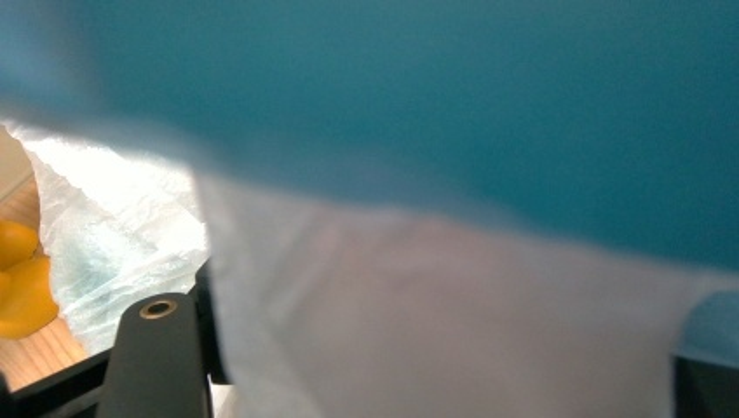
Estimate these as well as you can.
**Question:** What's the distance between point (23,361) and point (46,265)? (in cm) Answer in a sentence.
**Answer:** The segment joining point (23,361) and point (46,265) has a length of 4.7 cm.

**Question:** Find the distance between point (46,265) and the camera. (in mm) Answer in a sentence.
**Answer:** The z-distance from the camera to point (46,265) is 198 mm.

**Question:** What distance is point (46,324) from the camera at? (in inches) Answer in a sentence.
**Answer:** The distance between the lens and point (46,324) is 7.5 in.

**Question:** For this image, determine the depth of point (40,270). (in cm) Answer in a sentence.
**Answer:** In camera coordinates, point (40,270) has a depth of 19.5 cm.

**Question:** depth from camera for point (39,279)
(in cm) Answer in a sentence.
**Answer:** The distance from the camera to point (39,279) is 19.2 cm.

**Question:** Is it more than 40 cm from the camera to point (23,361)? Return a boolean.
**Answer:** False

